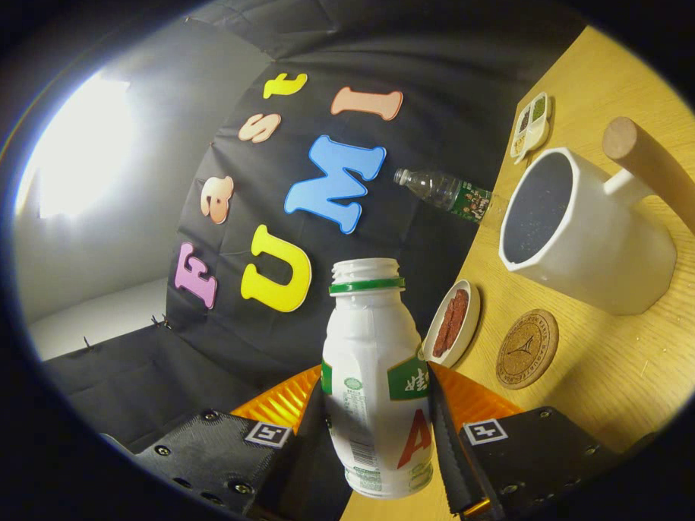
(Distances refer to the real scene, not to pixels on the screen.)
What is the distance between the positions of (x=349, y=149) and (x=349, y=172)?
94mm

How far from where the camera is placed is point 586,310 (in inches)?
4.85

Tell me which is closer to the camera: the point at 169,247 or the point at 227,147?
the point at 227,147

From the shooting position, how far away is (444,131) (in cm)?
64.4

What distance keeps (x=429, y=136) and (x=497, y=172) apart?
25.1 cm

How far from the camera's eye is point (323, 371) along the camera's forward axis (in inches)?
4.26

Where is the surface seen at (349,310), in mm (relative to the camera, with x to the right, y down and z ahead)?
(1, 24, 105)

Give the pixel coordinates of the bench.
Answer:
[618, 379]

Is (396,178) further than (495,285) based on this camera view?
Yes

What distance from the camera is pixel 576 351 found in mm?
112

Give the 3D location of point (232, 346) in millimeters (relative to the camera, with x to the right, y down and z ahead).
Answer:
(-524, 426, 962)

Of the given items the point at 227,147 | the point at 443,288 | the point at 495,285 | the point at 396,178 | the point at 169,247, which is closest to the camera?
the point at 495,285

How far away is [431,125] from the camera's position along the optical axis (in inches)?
25.84

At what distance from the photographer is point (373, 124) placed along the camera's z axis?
71.7 cm

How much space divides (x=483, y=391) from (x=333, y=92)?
1.04m

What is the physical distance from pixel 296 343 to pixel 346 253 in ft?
1.41

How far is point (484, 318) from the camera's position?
0.30 meters

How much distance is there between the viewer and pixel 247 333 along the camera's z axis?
0.94 m

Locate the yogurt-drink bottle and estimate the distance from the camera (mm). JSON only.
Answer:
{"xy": [374, 363], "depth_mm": 94}
